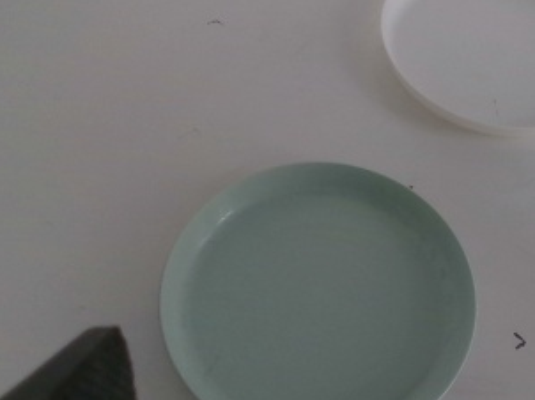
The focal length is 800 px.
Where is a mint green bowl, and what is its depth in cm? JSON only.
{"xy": [319, 296], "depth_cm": 51.9}
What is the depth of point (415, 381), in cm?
48.5
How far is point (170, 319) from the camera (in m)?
0.479
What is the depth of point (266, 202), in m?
0.564
